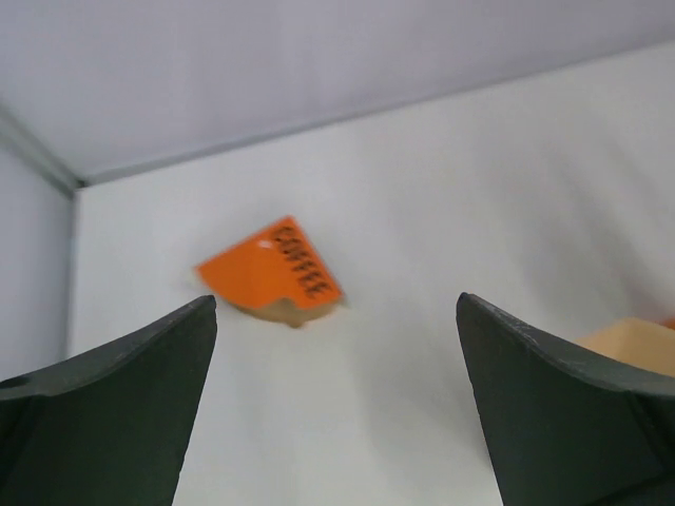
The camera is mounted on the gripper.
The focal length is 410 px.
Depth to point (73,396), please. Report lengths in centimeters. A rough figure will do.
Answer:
It's roughly 7 cm from the lens.
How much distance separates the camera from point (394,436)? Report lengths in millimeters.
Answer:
427 mm or so.
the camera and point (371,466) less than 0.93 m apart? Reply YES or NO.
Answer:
YES
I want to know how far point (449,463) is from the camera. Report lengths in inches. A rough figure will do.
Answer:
I'd say 16 in.
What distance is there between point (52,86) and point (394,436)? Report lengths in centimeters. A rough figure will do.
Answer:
Close to 57 cm.
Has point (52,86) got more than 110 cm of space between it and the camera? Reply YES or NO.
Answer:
NO
